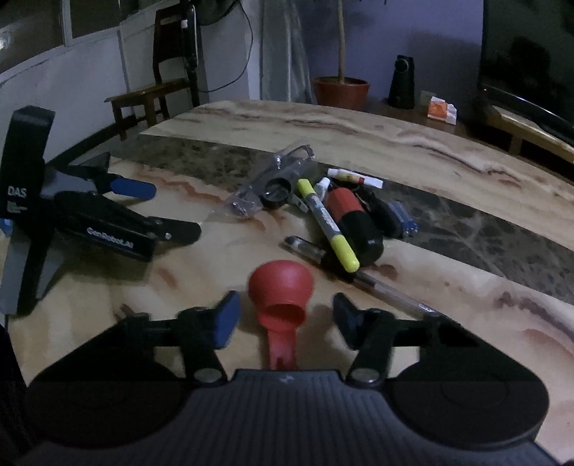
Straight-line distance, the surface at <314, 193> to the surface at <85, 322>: 0.235 metres.
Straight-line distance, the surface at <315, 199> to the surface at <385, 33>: 1.338 metres.
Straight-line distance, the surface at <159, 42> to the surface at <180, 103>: 0.472 metres.
